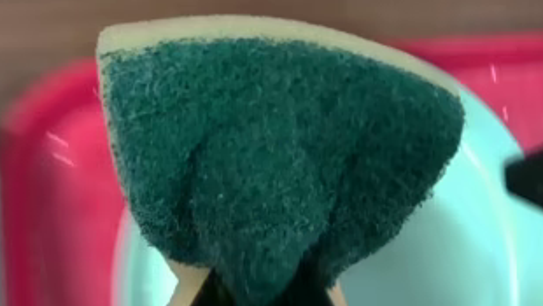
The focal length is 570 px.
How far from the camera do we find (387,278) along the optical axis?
25.4 centimetres

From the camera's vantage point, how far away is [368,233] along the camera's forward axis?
3.77 inches

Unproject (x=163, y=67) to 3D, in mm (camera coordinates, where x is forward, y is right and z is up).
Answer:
(82, -16, 13)

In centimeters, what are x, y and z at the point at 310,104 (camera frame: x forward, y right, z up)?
(8.9, 0.6, 0.8)

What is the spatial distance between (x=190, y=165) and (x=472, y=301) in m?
0.21

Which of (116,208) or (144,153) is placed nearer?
(144,153)

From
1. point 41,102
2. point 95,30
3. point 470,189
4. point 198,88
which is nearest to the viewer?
point 198,88

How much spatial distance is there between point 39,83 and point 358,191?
0.556 ft

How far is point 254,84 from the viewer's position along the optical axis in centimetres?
8.6

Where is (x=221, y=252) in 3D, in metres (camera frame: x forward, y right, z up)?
(0.087, -0.008, -0.015)

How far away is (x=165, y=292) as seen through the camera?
0.729 ft

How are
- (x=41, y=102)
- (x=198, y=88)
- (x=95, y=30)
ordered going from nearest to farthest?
1. (x=198, y=88)
2. (x=41, y=102)
3. (x=95, y=30)

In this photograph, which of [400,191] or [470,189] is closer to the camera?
[400,191]

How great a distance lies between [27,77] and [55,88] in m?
0.02

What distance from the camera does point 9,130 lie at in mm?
201

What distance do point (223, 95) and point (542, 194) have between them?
0.655 feet

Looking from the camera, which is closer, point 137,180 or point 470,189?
point 137,180

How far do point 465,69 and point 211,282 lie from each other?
24.1cm

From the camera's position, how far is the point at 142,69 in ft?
0.27

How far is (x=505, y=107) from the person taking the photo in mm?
297

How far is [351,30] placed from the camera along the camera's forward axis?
10.86 inches

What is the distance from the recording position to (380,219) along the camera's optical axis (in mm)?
96
